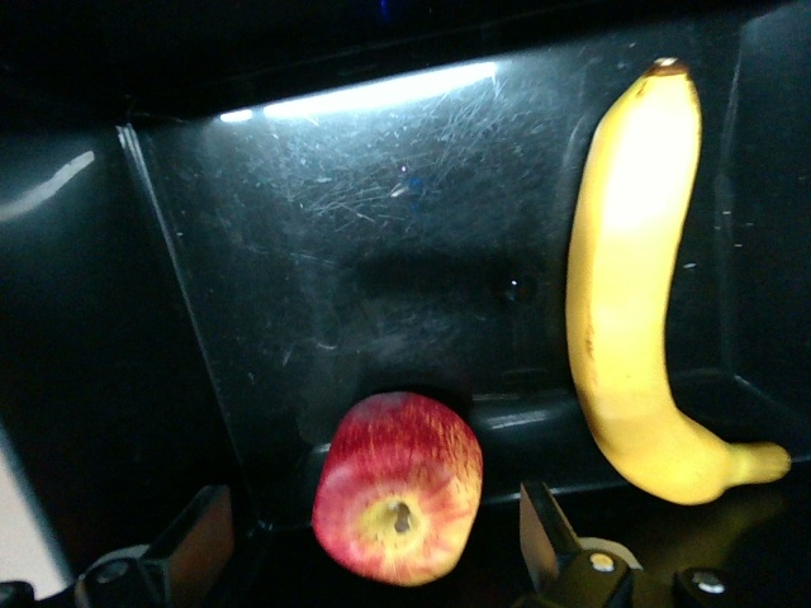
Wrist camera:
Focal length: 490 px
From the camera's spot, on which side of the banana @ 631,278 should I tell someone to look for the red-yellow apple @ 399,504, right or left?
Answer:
Left
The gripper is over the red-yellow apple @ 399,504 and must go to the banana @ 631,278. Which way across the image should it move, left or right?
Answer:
Right
